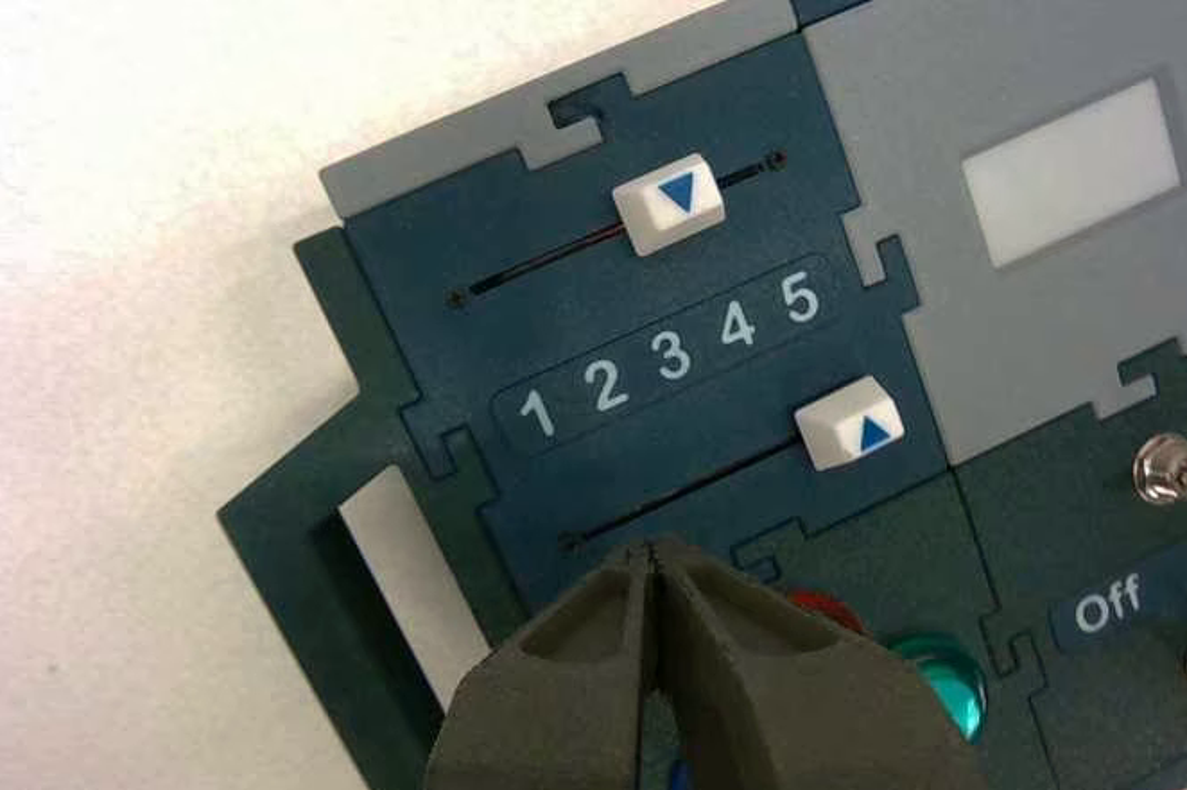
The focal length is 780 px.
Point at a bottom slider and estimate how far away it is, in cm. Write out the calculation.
Position in the image: (850, 425)
Edges: (806, 445), (894, 401)
Apparent size = sqrt((894 - 806)^2 + (445 - 401)^2) = 98 px
Real size: about 1.9 cm
Depth = focal length * real size / apparent size = 780 * 1.9 / 98 = 15.1 cm
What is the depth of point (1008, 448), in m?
0.175
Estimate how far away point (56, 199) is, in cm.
21.7
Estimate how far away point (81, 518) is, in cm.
23.1
